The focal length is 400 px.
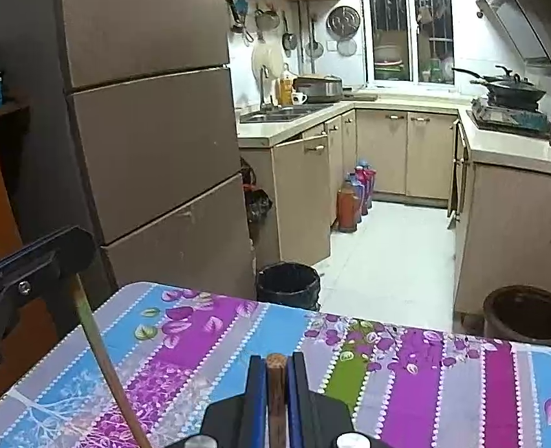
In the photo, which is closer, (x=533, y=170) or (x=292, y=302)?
(x=533, y=170)

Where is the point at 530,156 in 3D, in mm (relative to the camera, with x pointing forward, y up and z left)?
(1216, 271, -920)

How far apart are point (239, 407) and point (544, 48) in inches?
83.16

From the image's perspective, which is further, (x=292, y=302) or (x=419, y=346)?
(x=292, y=302)

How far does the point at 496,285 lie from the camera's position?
1.455 m

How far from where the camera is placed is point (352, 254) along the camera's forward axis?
229.6 cm

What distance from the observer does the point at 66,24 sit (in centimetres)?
64.4

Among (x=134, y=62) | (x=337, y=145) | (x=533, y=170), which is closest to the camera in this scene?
(x=134, y=62)

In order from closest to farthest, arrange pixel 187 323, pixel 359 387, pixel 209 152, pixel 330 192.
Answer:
pixel 359 387
pixel 187 323
pixel 209 152
pixel 330 192

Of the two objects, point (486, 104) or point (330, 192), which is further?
point (330, 192)

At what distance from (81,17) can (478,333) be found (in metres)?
1.784

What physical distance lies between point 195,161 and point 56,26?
0.523 m

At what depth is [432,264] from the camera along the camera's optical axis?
6.949 feet

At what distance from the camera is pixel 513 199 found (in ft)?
4.187

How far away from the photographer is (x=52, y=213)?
905 millimetres

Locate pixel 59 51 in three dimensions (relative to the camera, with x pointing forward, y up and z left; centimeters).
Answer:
(68.0, 37.1, 44.2)

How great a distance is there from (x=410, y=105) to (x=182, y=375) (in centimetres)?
265.9

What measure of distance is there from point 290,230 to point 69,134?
1.231 metres

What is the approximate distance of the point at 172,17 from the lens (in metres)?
0.893

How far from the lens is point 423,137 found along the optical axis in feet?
8.833

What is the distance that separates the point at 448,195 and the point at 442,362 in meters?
2.591

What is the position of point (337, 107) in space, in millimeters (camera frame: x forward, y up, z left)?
(2524, 771, -406)

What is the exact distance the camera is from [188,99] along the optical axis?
3.281ft
